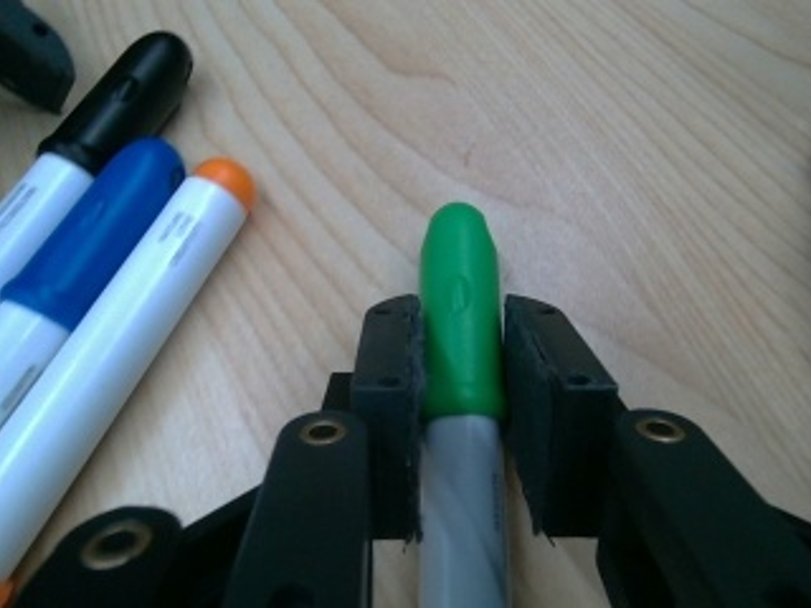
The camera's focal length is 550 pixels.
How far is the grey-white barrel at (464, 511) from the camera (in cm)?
7.5
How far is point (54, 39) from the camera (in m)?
0.135
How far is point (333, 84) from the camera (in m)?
0.151
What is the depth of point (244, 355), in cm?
11.4
